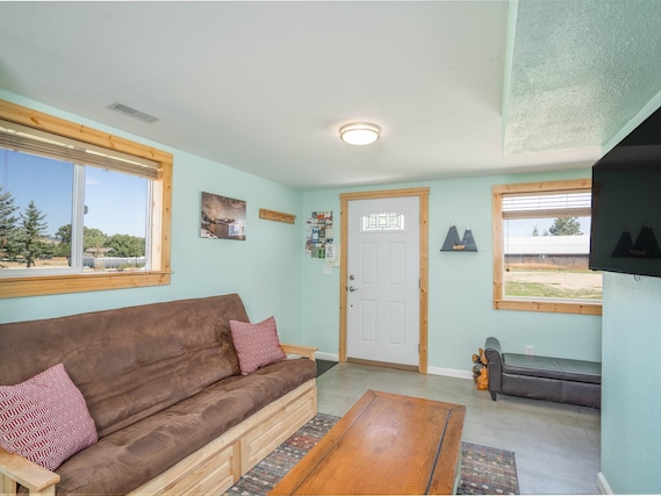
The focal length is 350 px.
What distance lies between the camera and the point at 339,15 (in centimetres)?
133

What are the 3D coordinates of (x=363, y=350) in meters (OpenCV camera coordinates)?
(0.43, 1.34, 4.57)

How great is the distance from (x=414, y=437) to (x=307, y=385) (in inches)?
48.4

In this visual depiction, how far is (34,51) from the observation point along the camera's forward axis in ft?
5.28

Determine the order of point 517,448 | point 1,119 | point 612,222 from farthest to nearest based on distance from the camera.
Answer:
point 517,448, point 1,119, point 612,222

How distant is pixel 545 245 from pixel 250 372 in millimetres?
3303

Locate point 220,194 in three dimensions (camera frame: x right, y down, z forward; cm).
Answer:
(-110, -53, 349)

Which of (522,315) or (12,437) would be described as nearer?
(12,437)

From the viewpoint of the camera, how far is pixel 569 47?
114 cm

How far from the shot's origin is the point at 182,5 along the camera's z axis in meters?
1.28

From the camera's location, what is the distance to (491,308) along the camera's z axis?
3.94m

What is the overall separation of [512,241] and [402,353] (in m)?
1.86

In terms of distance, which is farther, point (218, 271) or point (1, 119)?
point (218, 271)

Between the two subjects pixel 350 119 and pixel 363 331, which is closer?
pixel 350 119

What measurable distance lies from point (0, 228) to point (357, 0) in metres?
2.26

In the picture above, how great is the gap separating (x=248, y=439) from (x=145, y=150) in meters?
2.25

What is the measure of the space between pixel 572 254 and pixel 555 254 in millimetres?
147

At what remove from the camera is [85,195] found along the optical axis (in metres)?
2.44

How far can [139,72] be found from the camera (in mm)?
1783

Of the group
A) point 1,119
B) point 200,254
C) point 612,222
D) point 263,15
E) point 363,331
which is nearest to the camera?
point 263,15

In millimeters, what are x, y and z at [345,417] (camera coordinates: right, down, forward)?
(91, 1017, 2099)

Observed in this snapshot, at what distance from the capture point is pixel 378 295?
4503 mm

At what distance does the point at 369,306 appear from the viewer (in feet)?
14.9
